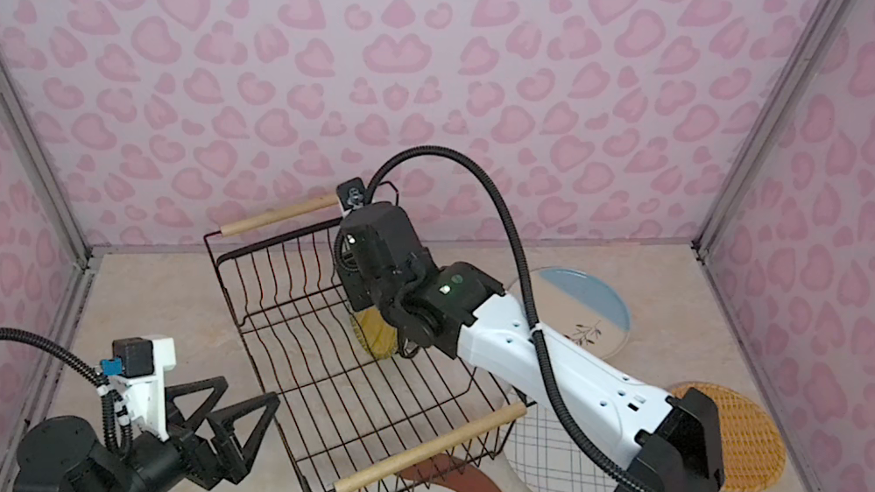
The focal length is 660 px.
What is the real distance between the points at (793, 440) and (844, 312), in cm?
21.8
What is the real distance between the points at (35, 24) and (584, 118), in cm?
84.6
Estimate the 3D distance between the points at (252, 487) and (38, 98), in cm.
68.1
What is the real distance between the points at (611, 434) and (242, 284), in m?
0.66
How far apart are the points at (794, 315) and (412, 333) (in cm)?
76.4
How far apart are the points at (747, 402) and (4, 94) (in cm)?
120.7
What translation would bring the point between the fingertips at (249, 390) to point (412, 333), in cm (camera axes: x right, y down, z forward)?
16.2, -5.9, -4.3
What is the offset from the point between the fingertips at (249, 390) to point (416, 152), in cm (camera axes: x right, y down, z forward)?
17.1, -24.3, 1.0
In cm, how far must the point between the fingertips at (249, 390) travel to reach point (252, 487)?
31.7
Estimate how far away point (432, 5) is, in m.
0.93
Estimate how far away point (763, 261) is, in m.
1.11
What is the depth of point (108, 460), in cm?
53.9
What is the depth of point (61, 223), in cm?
118.5
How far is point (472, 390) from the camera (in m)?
0.98
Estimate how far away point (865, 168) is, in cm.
89.4
